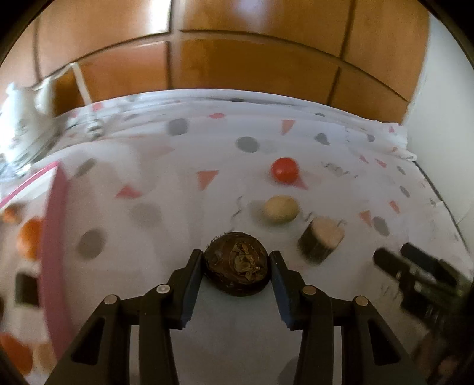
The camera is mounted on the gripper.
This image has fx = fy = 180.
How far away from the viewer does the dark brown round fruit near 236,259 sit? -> around 9.8 centimetres
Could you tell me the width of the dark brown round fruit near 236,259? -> around 3.8 centimetres
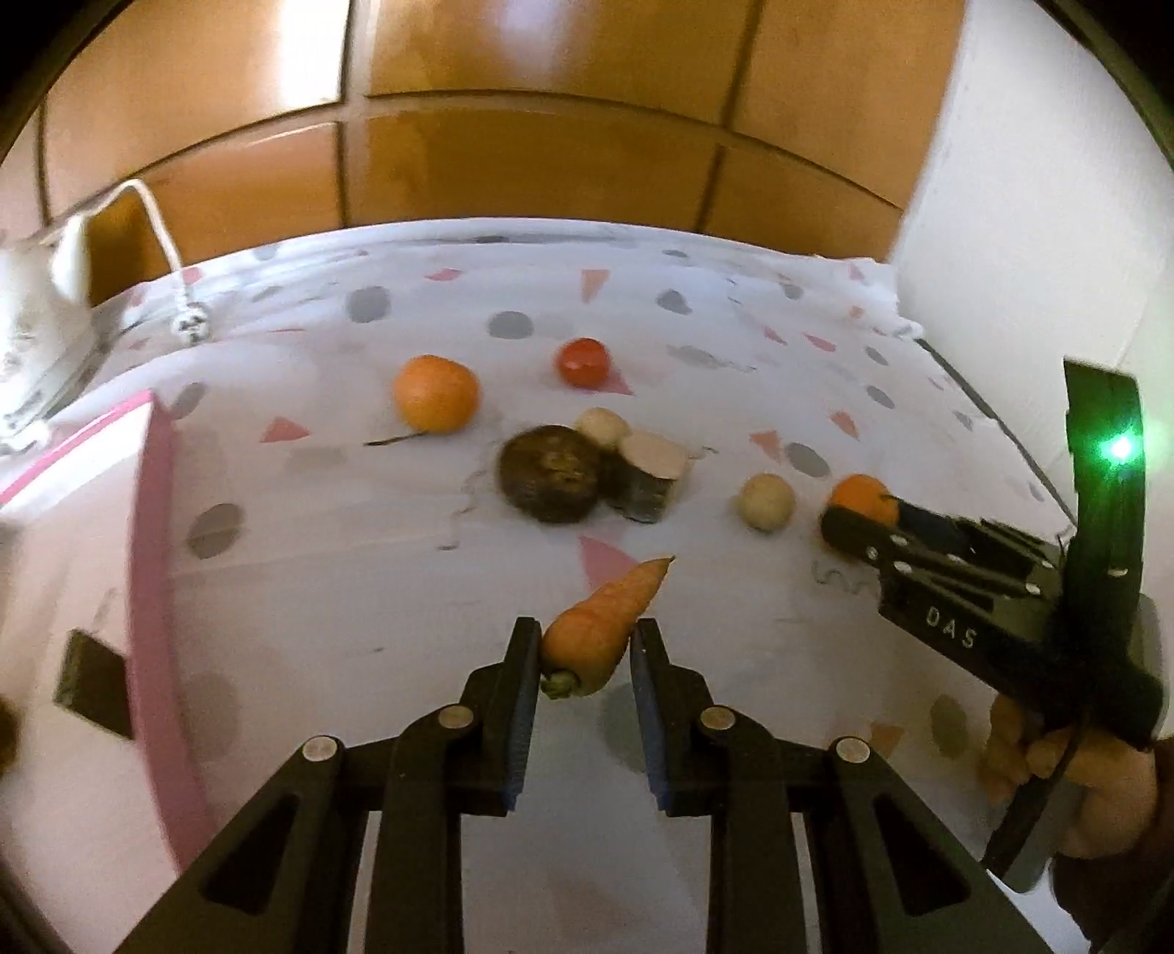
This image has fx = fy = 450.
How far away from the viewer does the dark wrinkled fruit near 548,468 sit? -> around 16.9 centimetres
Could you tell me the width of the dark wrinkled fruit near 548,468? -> around 4.0 centimetres
